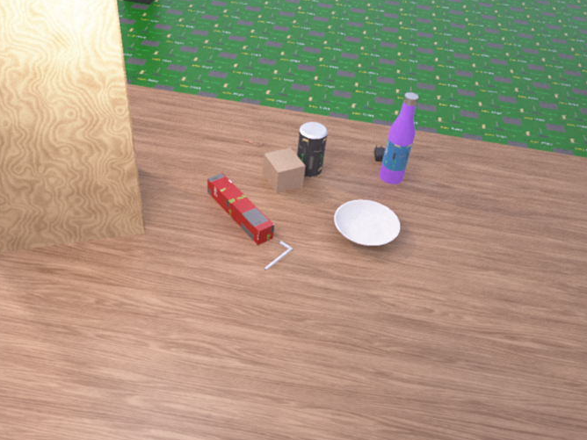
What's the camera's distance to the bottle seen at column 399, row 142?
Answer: 4 feet
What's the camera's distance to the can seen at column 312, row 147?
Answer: 4 feet
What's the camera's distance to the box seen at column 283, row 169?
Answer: 4 feet
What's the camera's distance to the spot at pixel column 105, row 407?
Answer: 3 feet
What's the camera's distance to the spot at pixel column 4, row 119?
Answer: 3 feet
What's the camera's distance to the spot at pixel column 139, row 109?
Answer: 5 feet
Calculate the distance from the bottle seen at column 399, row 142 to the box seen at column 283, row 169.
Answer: 1 foot
